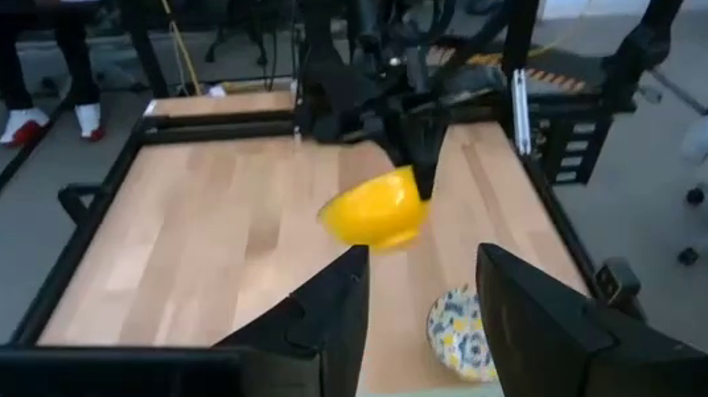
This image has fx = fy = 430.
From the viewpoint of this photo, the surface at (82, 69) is 236.1 centimeters away.
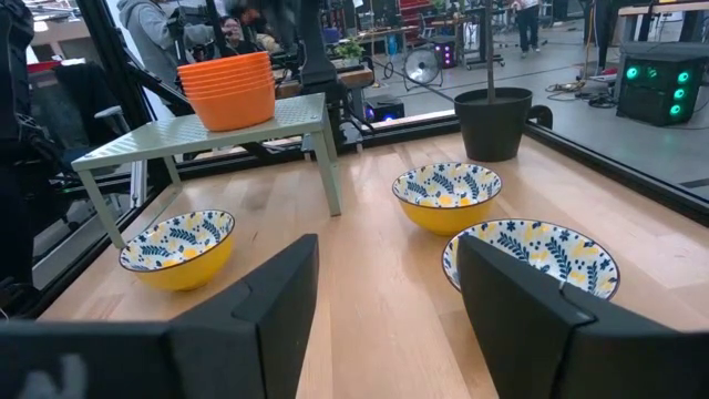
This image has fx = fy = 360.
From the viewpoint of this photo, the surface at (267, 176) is 76.4 centimeters away.
